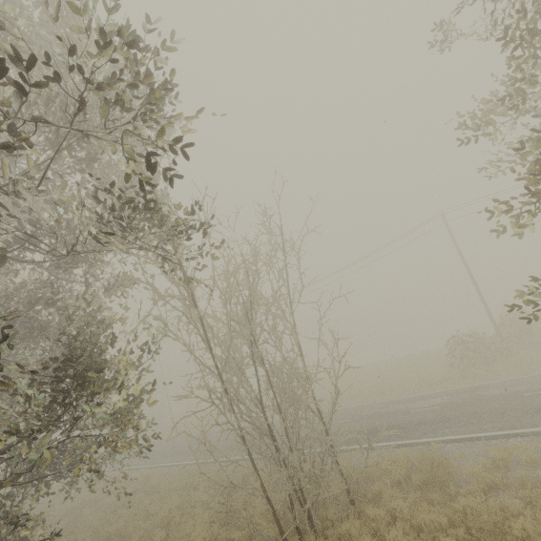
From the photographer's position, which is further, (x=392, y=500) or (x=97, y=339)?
(x=392, y=500)

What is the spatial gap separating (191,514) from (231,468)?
154 inches

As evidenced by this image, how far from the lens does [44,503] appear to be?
21.5 meters

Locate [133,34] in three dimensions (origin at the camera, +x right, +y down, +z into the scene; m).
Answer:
(-1.40, -2.39, 3.22)

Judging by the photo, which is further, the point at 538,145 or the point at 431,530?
the point at 431,530

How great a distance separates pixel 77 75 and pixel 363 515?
468 inches

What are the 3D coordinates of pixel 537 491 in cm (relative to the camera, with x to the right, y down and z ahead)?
(687, 570, 757)

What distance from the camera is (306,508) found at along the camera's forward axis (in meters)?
8.00

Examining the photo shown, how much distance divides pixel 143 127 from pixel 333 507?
13259mm

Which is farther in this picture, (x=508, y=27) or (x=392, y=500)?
(x=392, y=500)

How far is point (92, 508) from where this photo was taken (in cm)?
1669

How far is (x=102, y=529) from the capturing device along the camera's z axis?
13.2m

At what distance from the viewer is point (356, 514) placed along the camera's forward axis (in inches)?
342

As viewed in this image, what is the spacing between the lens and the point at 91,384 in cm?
593

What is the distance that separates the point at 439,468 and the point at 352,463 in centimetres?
396

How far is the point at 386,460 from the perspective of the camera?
11.1 m

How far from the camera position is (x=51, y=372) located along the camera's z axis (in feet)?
28.5

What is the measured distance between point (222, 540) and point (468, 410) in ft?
37.4

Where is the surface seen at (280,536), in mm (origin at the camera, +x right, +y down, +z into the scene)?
(307, 7592, 8412)

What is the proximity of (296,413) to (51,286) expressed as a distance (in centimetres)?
767

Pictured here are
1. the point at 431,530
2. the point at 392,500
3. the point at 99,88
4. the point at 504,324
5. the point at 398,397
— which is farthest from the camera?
the point at 504,324

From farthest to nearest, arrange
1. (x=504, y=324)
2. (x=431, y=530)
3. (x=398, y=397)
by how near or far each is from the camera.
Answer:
1. (x=504, y=324)
2. (x=398, y=397)
3. (x=431, y=530)

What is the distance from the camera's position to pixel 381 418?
16187 mm
